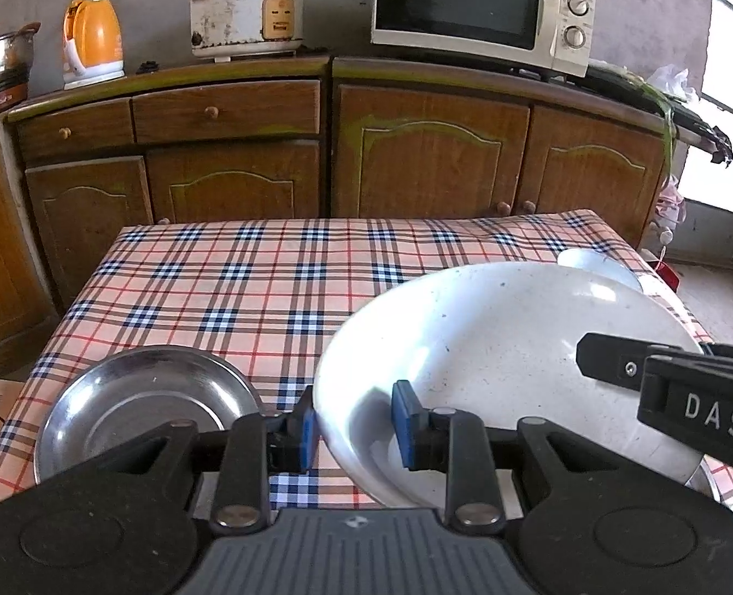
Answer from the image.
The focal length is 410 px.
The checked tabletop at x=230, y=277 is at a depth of 50.8cm.
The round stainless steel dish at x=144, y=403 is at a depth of 33.5cm.
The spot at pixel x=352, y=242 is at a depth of 59.2cm.
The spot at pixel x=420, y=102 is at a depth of 67.5cm.
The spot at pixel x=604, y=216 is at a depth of 80.1cm.
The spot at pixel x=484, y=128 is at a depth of 70.0cm.
